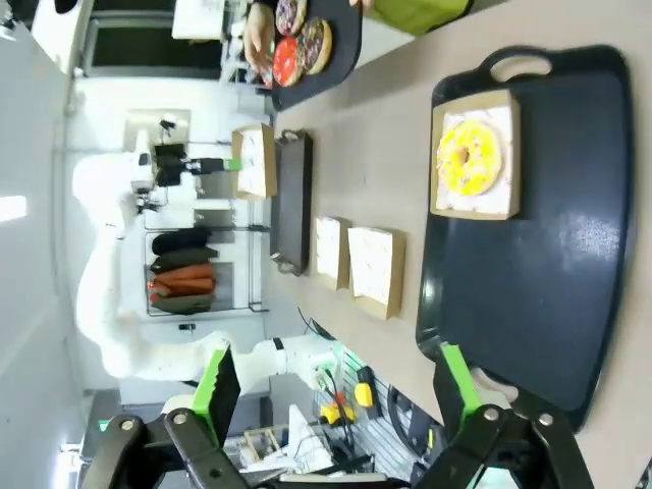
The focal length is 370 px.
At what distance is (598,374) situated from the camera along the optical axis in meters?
0.274

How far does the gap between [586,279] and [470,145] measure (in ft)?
0.663

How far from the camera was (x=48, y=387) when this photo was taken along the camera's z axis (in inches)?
98.78

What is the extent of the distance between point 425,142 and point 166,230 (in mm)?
3884

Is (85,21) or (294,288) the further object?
(85,21)

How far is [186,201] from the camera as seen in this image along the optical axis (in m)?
3.950

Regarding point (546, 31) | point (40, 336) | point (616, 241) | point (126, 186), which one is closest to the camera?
point (616, 241)

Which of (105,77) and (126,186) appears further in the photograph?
(105,77)

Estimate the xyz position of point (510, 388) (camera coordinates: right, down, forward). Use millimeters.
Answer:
(220, 162, 384)

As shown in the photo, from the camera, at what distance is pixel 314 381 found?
1133 mm

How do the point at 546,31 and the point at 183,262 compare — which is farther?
the point at 183,262

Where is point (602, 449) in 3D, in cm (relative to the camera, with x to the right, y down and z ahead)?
(28.6, 20.4, 26.6)

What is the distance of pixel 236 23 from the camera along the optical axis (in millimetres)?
2554

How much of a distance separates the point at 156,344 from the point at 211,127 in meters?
3.481

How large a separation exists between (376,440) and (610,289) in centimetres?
82.8

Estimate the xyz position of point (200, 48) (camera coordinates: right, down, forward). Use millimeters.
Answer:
(-1484, -2391, 3685)

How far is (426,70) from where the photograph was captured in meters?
0.512

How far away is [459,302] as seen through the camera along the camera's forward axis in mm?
473

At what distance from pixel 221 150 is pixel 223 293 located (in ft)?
5.531

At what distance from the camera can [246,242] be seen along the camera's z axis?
431.5 centimetres

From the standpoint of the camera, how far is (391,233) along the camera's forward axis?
0.584 meters

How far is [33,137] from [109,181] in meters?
2.819

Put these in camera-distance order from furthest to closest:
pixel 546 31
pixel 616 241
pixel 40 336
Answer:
pixel 40 336 > pixel 546 31 > pixel 616 241
